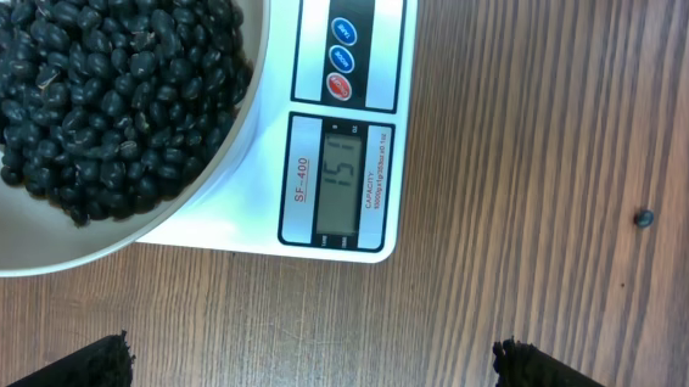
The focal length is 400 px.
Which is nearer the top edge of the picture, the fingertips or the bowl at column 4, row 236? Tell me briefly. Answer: The bowl at column 4, row 236 is closer to the top edge than the fingertips.
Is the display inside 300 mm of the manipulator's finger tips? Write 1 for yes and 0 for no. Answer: 1
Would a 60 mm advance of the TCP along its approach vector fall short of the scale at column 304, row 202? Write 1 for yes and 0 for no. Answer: 1
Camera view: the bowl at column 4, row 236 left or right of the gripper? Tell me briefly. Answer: Left, no doubt.
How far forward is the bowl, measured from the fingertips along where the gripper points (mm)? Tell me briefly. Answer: 60 mm from the fingertips.
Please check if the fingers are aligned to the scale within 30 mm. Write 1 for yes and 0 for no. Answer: 1
